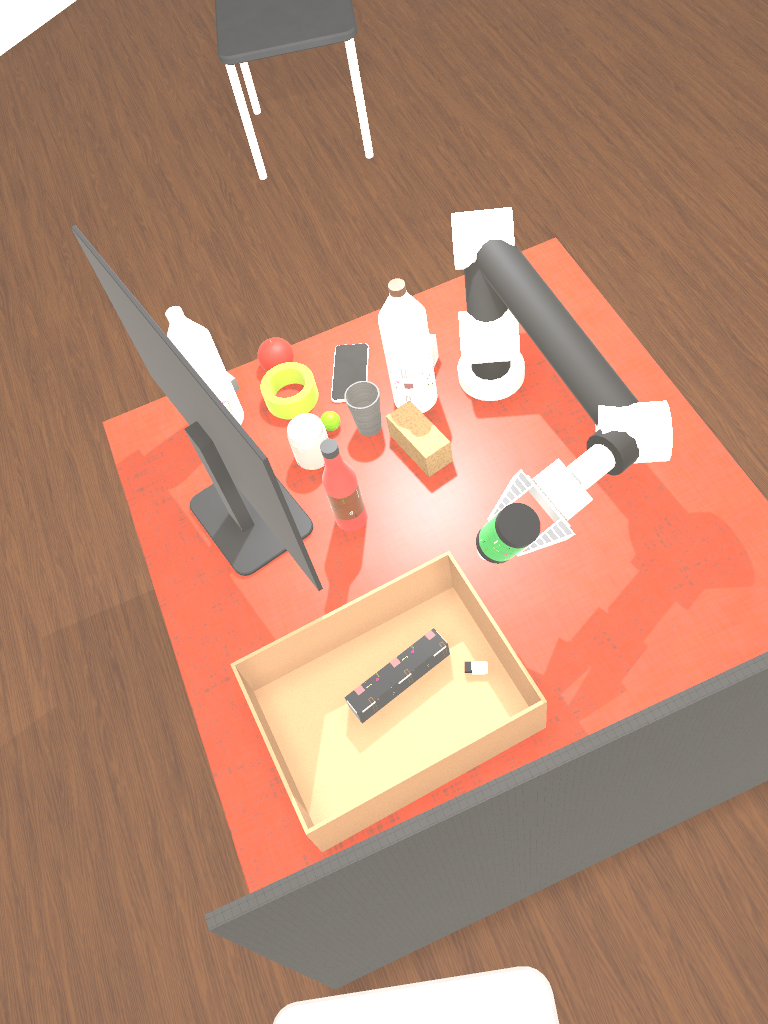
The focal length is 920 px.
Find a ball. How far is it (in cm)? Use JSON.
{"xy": [330, 420], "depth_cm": 180.9}
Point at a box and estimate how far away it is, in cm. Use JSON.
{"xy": [419, 438], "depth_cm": 172.2}
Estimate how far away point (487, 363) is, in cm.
176.9
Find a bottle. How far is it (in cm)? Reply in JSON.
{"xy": [508, 533], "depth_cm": 133.9}
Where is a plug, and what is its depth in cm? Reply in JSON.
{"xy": [476, 667], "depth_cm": 151.9}
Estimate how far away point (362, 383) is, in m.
1.766
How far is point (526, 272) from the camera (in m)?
1.618
